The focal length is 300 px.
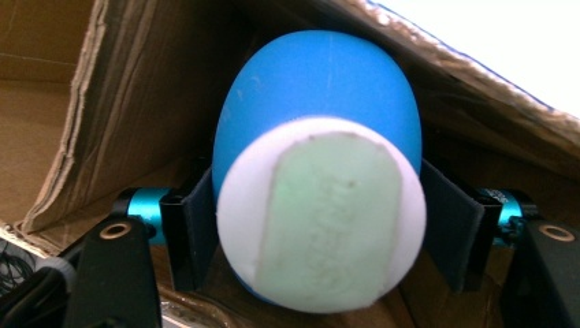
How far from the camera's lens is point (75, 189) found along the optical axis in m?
0.09

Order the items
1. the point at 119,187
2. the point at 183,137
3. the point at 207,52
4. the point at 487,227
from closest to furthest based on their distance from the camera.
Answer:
the point at 487,227
the point at 119,187
the point at 207,52
the point at 183,137

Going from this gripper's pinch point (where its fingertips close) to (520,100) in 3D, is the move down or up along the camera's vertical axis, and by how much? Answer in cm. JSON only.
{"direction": "up", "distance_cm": 2.2}

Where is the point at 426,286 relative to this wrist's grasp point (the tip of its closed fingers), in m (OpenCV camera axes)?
(0.059, 0.055, 0.036)

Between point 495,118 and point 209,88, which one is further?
point 209,88

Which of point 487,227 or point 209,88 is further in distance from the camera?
point 209,88

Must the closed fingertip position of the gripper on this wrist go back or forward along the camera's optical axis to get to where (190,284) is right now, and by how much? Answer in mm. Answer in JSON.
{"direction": "back", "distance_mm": 36}

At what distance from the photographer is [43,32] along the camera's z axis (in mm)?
165

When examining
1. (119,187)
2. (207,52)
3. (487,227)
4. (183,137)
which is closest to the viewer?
(487,227)

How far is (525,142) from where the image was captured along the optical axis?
0.306 feet

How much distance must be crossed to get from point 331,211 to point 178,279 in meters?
0.05

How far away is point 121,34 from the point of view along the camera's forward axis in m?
0.08

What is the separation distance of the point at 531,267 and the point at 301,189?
51 mm

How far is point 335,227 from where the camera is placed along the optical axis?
0.200 feet

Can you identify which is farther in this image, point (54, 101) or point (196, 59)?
point (54, 101)

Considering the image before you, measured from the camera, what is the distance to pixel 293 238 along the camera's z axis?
0.06 meters

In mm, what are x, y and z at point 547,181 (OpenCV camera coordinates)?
(102, 7, 116)

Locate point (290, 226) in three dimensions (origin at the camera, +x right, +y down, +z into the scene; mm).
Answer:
(0, 13, 61)

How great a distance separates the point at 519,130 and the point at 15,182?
16.1cm

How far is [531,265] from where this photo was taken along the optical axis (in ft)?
0.20

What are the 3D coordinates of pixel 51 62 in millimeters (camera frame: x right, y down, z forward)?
(-145, -62, 178)

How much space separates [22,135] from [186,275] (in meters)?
0.11

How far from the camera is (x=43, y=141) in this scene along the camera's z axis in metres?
0.13

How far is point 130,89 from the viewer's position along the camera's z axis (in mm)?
93

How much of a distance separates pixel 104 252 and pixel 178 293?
0.082 feet

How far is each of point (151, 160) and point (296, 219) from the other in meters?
0.10

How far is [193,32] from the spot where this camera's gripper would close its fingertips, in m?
0.08
